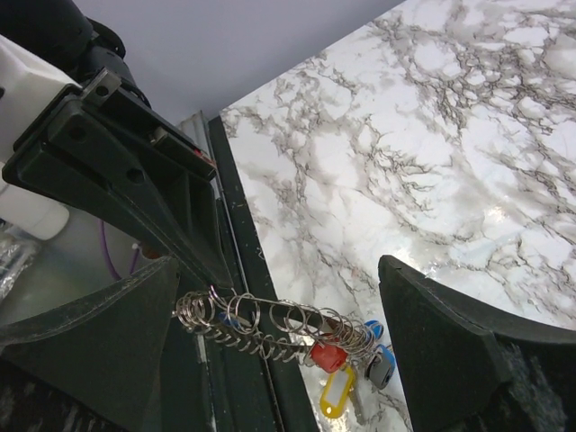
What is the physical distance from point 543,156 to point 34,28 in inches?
17.79

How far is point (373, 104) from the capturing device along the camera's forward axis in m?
0.531

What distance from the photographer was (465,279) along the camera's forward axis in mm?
331

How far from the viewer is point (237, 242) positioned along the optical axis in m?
0.487

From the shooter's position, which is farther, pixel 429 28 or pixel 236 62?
pixel 236 62

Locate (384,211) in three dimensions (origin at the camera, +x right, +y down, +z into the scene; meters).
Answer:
(0.110, -0.008, 0.414)

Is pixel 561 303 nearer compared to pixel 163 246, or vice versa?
pixel 163 246

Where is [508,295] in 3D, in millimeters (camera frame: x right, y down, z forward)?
(192, 69, 309)

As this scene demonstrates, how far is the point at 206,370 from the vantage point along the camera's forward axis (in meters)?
0.386

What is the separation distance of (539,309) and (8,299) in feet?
2.608

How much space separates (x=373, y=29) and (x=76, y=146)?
0.634 metres

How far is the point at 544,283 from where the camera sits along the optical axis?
0.303 m

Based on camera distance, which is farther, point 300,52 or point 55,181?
point 300,52

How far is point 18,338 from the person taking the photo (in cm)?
6.8

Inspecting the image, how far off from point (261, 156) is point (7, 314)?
0.517 m

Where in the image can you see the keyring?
(261,326)

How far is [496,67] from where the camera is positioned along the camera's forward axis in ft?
1.550

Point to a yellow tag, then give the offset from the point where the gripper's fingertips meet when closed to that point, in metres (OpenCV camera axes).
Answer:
(337, 392), offset (0.048, 0.139, 0.170)

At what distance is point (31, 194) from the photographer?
0.642 meters
